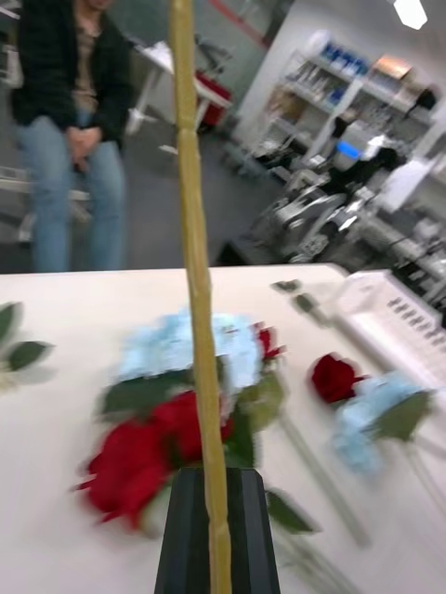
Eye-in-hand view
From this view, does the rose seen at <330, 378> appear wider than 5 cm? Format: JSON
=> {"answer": true}
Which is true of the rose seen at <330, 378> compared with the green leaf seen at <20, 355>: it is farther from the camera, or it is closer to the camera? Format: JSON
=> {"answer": "farther"}
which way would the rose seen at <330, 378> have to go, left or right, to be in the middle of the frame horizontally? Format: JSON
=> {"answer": "left"}
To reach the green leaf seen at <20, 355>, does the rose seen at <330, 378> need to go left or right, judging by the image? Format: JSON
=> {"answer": "left"}
